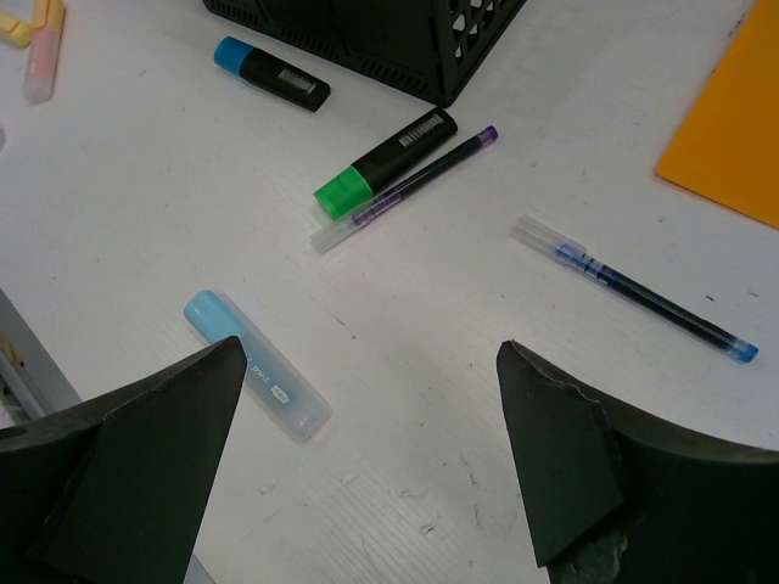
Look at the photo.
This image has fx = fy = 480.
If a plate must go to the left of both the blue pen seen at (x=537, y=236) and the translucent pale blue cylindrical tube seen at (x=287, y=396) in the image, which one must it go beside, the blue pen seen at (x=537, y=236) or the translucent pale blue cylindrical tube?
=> the translucent pale blue cylindrical tube
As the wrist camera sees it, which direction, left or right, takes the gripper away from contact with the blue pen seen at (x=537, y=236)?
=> left
